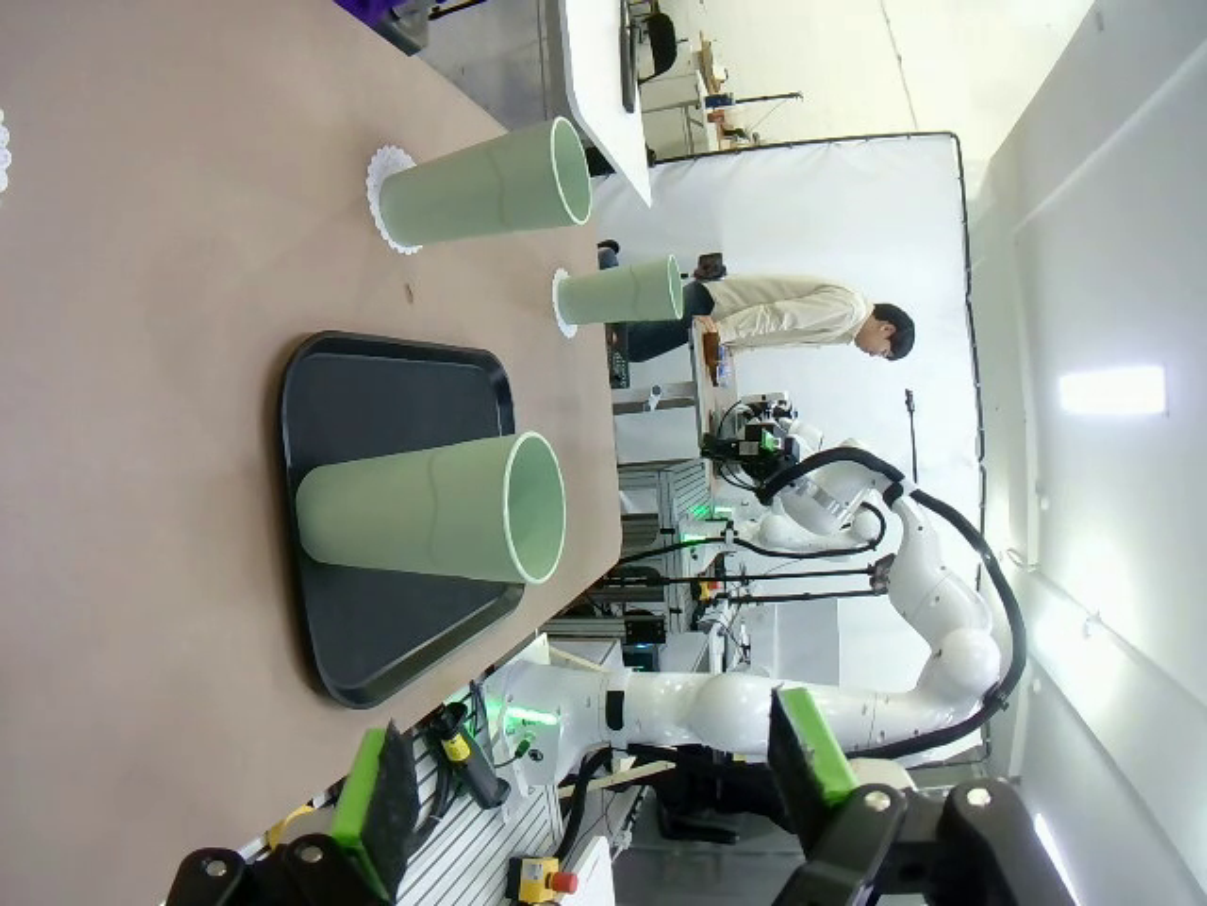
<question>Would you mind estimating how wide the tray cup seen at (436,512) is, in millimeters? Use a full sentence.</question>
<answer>From the image, the width of the tray cup seen at (436,512) is estimated at 73 millimeters.</answer>
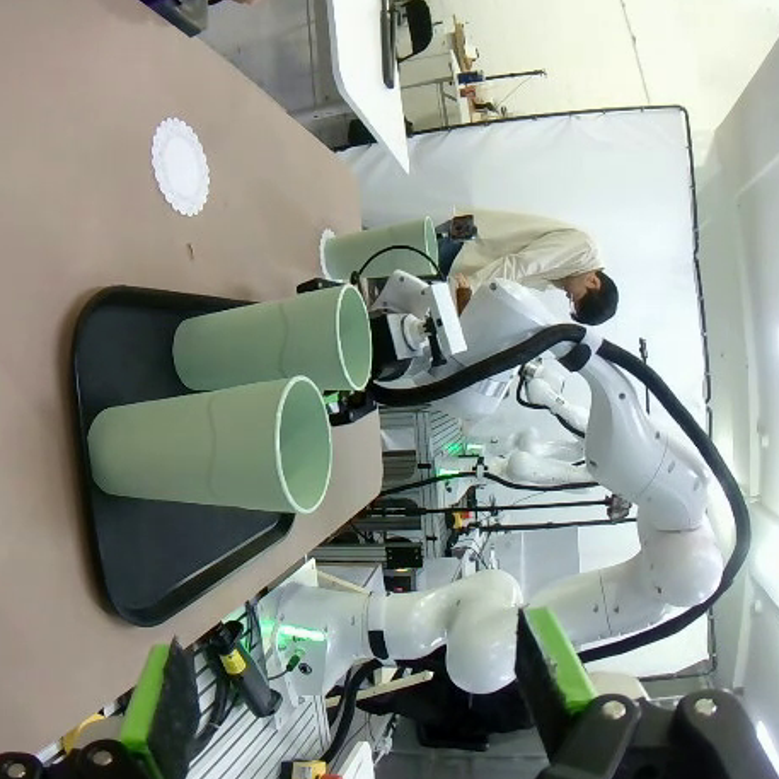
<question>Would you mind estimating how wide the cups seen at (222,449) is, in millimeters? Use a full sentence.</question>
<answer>From the image, the width of the cups seen at (222,449) is estimated at 73 millimeters.</answer>
